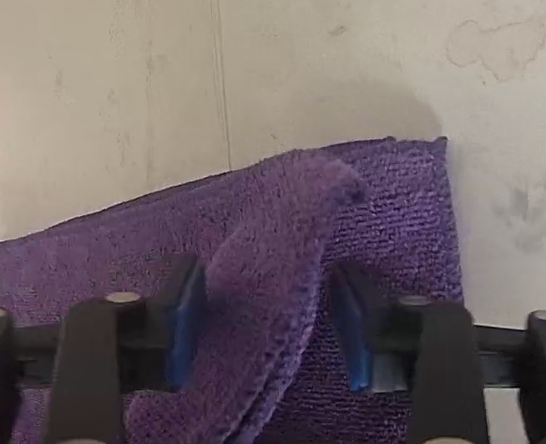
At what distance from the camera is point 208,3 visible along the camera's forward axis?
24.7cm

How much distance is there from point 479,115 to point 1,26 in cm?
38.1

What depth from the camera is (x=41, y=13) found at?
1.196 feet

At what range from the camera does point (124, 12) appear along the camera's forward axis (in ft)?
0.959

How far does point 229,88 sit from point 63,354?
170mm

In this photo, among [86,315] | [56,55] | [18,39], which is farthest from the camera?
[18,39]

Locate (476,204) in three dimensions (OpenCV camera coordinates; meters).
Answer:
(0.057, -0.004, 0.166)

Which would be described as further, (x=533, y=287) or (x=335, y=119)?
(x=335, y=119)

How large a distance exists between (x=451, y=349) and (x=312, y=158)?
9.1 centimetres

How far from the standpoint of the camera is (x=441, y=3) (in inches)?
6.80

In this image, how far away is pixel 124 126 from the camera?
285 mm

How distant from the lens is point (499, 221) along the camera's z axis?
0.530 feet

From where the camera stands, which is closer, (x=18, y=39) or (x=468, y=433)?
(x=468, y=433)

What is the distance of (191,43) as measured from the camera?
25.3cm

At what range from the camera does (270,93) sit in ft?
0.724

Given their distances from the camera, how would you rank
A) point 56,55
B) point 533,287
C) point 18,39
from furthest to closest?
1. point 18,39
2. point 56,55
3. point 533,287

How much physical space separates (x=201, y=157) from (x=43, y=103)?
0.159 m

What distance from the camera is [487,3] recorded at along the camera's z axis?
0.532 ft

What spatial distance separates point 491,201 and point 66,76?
0.256m

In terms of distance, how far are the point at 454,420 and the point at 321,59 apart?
158mm

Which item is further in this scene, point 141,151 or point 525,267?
point 141,151

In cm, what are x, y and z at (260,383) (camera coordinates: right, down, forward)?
(-0.3, 3.8, 14.3)

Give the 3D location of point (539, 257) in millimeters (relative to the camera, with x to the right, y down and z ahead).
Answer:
(70, 11, 154)
